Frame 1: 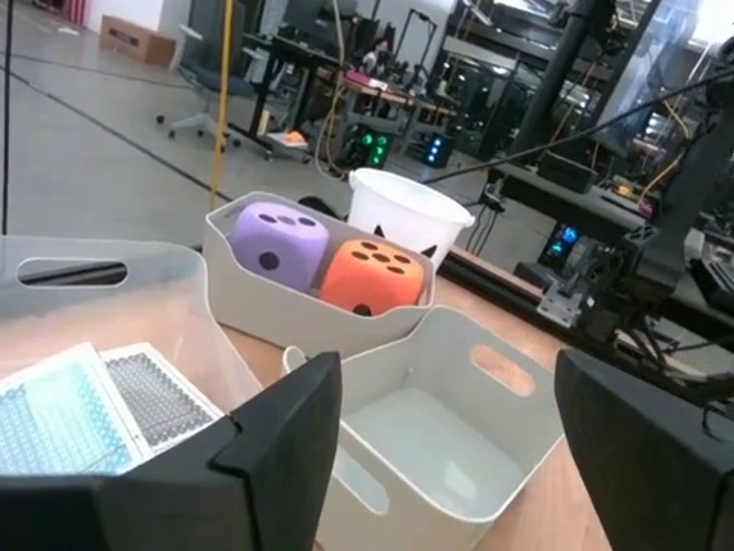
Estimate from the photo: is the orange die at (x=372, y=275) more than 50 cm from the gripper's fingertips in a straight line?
No
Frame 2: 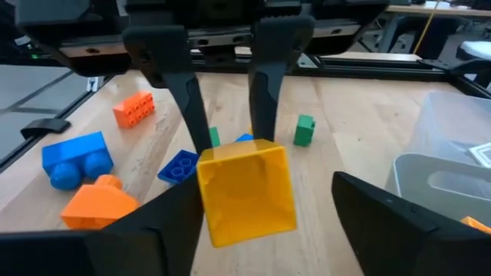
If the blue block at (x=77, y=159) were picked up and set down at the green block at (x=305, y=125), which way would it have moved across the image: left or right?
Right
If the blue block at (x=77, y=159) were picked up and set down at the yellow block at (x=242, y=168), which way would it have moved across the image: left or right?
Right
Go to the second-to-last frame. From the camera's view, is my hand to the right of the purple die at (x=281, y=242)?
Yes
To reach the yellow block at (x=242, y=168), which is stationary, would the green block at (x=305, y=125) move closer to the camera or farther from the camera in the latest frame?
Closer
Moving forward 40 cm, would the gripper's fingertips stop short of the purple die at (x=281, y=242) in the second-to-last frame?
No
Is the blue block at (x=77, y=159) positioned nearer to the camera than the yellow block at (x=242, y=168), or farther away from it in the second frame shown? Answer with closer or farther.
Farther
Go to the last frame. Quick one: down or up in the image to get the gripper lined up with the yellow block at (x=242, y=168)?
Up
